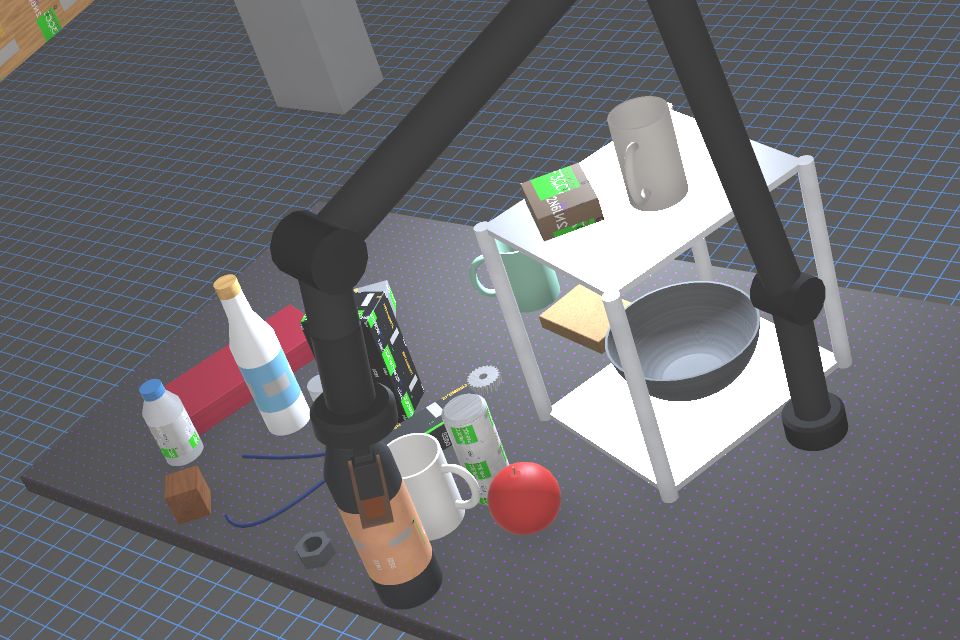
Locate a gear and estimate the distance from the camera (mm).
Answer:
[484,380], 2026 mm

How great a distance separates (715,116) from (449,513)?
585 mm

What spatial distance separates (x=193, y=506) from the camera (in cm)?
197.8

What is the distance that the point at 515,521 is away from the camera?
175.7 centimetres

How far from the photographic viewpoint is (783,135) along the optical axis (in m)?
3.800

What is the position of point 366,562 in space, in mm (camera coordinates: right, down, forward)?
(-123, 264, 1732)

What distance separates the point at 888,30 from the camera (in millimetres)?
4050

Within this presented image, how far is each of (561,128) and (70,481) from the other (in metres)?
2.252

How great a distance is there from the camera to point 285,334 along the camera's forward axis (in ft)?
7.214

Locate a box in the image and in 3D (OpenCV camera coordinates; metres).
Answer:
(579, 318), at (0.129, -0.002, 2.059)

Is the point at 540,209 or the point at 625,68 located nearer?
the point at 540,209

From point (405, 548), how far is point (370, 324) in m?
0.330

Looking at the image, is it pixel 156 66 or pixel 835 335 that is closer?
pixel 835 335

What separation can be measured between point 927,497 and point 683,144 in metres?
0.474

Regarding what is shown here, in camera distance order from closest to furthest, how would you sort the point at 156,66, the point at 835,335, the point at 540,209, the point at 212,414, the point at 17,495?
the point at 540,209
the point at 835,335
the point at 212,414
the point at 17,495
the point at 156,66

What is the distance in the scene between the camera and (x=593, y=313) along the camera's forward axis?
205.9cm

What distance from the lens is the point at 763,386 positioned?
187.2cm

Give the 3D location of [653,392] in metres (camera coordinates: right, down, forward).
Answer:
(0.201, 0.084, 1.845)

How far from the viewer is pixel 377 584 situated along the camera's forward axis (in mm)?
1750
